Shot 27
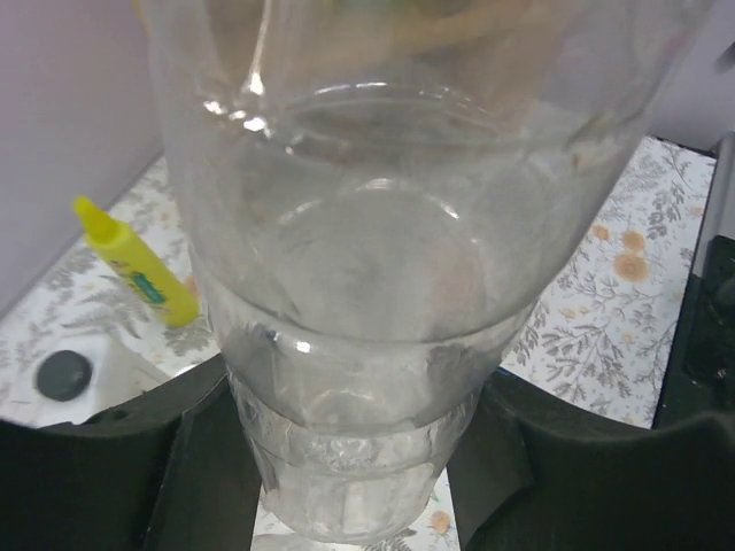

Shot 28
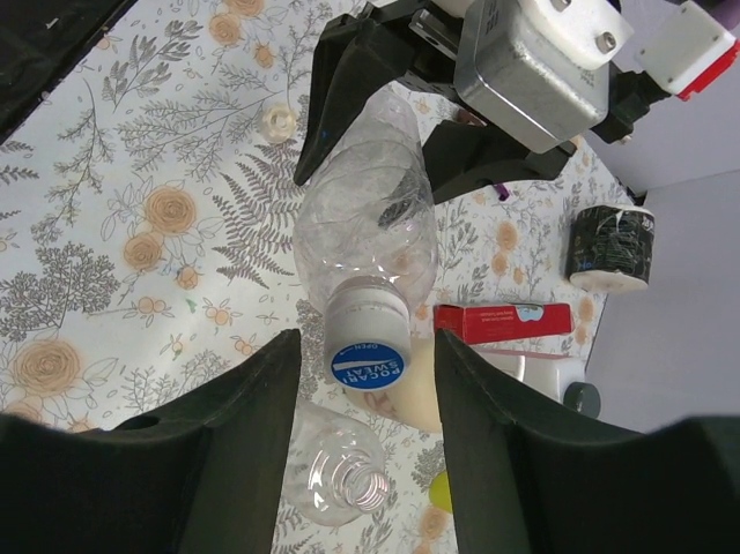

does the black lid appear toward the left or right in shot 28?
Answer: Right.
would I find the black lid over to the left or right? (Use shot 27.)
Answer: Left.
